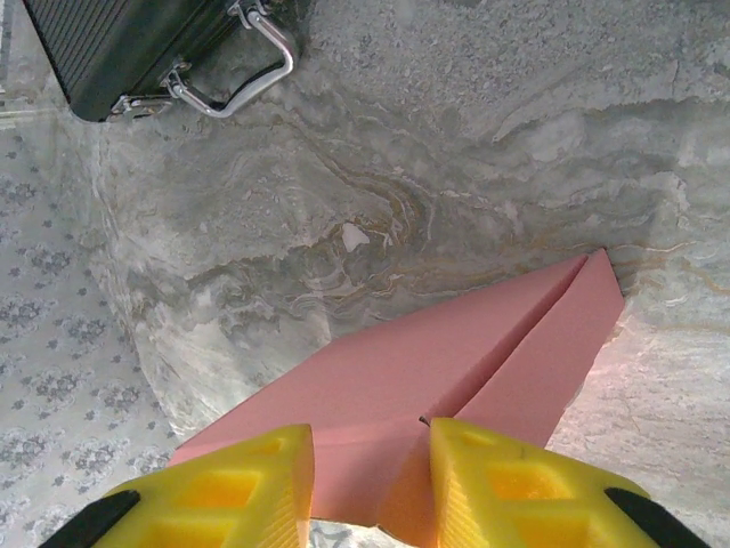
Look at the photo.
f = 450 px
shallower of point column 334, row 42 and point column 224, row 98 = Point column 334, row 42
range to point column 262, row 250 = 35 cm
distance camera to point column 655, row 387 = 19 cm
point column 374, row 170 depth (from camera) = 25 cm
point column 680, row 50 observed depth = 15 cm
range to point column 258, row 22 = 23 cm
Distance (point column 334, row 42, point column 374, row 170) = 7 cm
